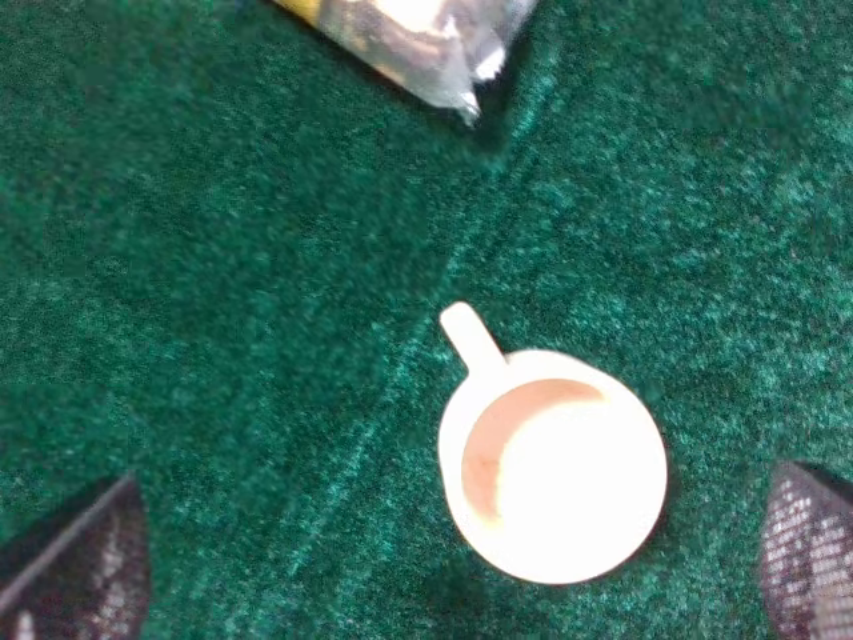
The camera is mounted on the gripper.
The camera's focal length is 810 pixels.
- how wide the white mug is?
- About 5.9 centimeters
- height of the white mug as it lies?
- About 4.0 centimeters
